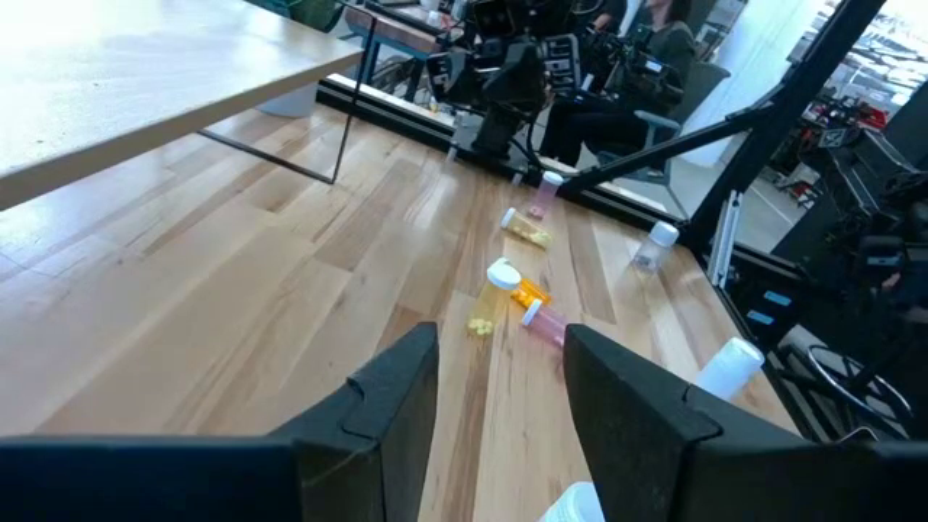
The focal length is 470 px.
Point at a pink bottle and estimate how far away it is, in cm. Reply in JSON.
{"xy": [545, 324], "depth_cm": 43.2}
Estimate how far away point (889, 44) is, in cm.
383.4
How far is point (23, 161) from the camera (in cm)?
15.0
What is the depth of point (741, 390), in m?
0.47
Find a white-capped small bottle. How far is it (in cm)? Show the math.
Location: (653, 253)
Edges: (642, 268), (669, 225)
Span in the image = √((669 − 642)² + (268 − 225)²) = 51 px
True span ≈ 6.6 cm
Distance from the camera = focal length × true span ÷ span in the image = 470 × 6.6 ÷ 51 = 60.8 cm
